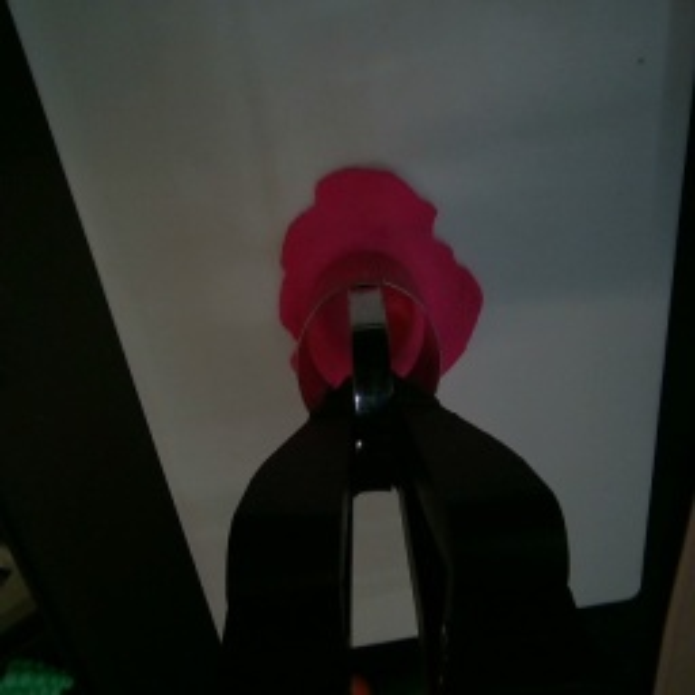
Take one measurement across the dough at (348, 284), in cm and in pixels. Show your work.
True size ≈ 9.1 cm
Opposite edges: (280, 295), (465, 267)
Size in pixels = √((465 − 280)² + (295 − 267)²) = 187 px
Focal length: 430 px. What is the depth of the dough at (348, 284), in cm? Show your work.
Distance from the camera = focal length × true size / size in pixels = 430 × 9.1 / 187 = 20.9 cm
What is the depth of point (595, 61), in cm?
18.2
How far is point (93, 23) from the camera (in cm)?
17.3
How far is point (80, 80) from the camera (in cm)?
17.9
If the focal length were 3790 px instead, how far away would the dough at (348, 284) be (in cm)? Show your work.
Distance from the camera = focal length × true size / size in pixels = 3790 × 9.1 / 187 = 184.4 cm
